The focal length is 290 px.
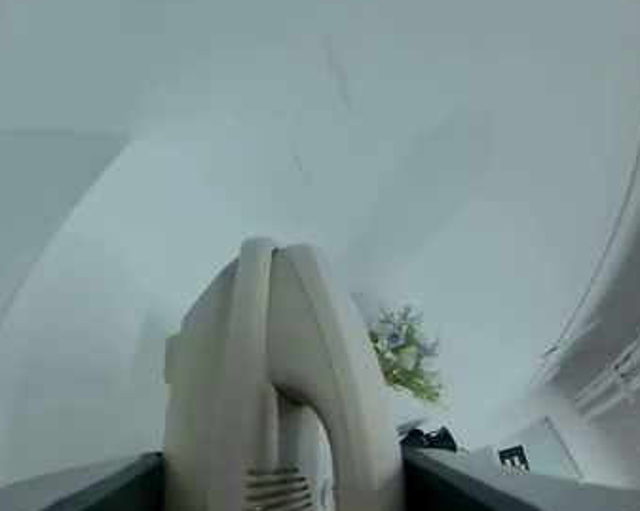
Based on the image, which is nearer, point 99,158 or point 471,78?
point 99,158

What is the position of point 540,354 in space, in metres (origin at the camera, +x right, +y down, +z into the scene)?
(1.595, 0.632, 1.742)

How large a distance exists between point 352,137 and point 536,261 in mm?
876

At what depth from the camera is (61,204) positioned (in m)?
0.36

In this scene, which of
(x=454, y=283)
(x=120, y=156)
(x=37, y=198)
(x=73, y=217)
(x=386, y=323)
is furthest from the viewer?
(x=454, y=283)

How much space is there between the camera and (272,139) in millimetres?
447

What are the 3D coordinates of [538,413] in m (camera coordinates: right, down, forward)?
(2.441, 1.581, 2.474)

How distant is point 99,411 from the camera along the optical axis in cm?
11.6

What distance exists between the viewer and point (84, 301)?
0.495 ft

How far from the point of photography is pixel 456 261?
2.541 feet

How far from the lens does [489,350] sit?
50.86 inches

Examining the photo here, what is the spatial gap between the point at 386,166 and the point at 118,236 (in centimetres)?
46.2

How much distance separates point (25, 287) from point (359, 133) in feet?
1.62

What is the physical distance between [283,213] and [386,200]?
0.21m

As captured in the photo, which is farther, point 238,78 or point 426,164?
point 426,164

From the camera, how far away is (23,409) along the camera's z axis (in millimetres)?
76

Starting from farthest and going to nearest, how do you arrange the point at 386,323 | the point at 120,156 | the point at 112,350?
the point at 386,323 > the point at 120,156 > the point at 112,350

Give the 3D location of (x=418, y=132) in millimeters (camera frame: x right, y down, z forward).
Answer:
(183, -230, 521)

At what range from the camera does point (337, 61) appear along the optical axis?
0.41m

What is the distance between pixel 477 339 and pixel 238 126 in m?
1.21

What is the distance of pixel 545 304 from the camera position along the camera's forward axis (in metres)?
1.21

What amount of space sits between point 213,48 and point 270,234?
31.9cm
